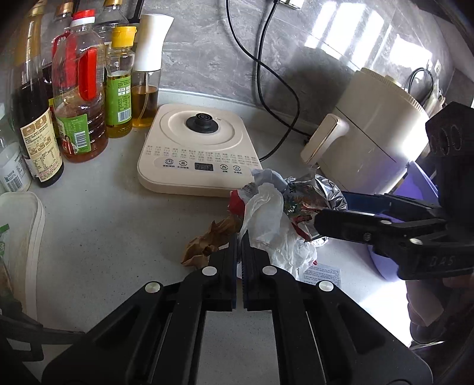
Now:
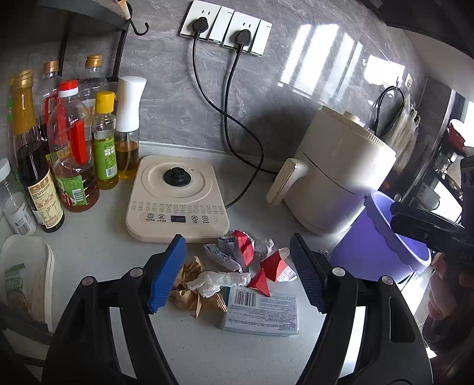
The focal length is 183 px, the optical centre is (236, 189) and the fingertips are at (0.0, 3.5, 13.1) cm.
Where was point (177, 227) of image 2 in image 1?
[203, 175]
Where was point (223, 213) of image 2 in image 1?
[257, 164]
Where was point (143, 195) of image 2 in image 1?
[161, 140]
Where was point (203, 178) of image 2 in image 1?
[232, 127]
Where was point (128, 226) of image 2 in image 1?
[139, 173]
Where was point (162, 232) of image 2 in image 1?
[183, 180]
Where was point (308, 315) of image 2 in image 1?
[354, 289]
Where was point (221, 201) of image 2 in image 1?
[254, 152]
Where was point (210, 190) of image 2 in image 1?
[241, 140]
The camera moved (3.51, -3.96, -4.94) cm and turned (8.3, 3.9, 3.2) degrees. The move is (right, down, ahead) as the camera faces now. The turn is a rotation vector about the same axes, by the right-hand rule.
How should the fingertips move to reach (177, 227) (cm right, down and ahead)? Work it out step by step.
In image 1: (203, 175)
Lens distortion: too large to triangulate
Estimated depth ≈ 26.5 cm
Right of the camera ≈ -9.0 cm
Down from the camera ≈ 5.7 cm
Offset = (right, down, depth) − fingertips = (-9.0, 5.7, 26.5) − (0.0, 3.5, 13.1) = (-9.0, 2.2, 13.4) cm
Between the fingers? no
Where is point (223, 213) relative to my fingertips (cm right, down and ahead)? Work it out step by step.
In image 1: (257, 164)
Lens distortion: small
With the camera's turn undone = (257, 164) rotated by (-8.3, -3.9, -3.2) degrees = (244, 190)
Disparity in y = 190 − 213 = -23 px
Pixels from centre = 190 − 189 = 1 px
Depth = (focal length × move down − pixels from centre × move ahead) / disparity = (183 × (-3.96) − 1 × (-4.94)) / (-23) = (-724.68 − (-4.94)) / (-23) = -719.74 / (-23) = 31.3 cm
Right of the camera = (x − centre x) × depth / focal length = (223 − 236) × 31.3 / 183 = -2.2 cm
Down from the camera = (y − centre y) × depth / focal length = (213 − 189) × 31.3 / 183 = 4.1 cm
Offset = (right, down, depth) − fingertips = (-2.2, 4.1, 31.3) − (0.0, 3.5, 13.1) = (-2.2, 0.6, 18.2) cm
Between the fingers? no
